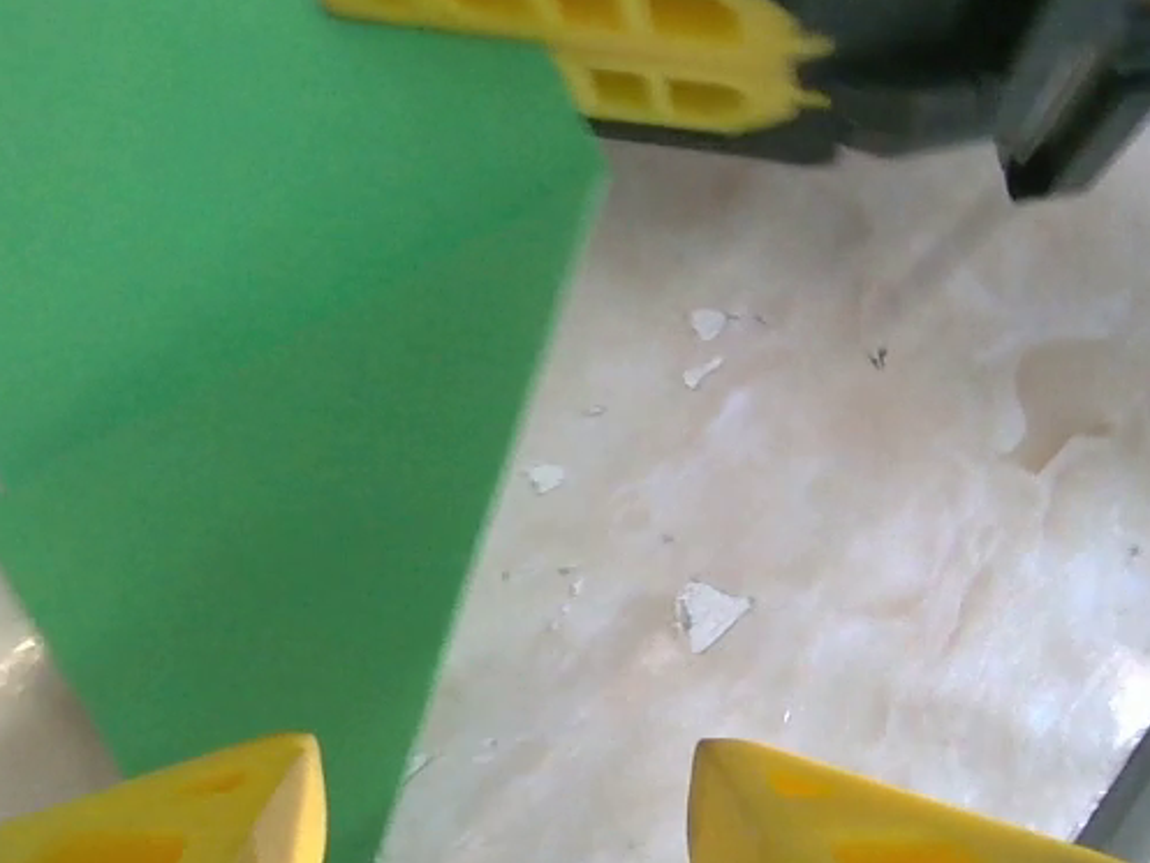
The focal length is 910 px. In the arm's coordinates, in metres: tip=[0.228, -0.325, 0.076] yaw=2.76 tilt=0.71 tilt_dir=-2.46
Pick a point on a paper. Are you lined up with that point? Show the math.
Paper: at (239, 327)
Going straight down, the gripper lands at: (361, 708)
Gap right in the image ≈ -0.025 m
Gap up in the image ≈ 0.057 m
Image right, in the arm's axes = (cos(yaw), sin(yaw)) = (cos(2.76), sin(2.76)) = (-0.928, 0.372)
Image up, in the arm's axes = (-sin(yaw), cos(yaw)) = (-0.372, -0.928)
Move = gap right × image right + gap up × image up = -0.025 × (-0.928, 0.372) + 0.057 × (-0.372, -0.928) = (0.002, -0.062) m
New position = tip + move = (0.228, -0.325) + (0.002, -0.062) = (0.230, -0.387) m
Distance to move = √(0.002² + (-0.062)²) = 0.062 m
Lined up (within 0.02 m)? 0.062 ≥ 0.02, so no
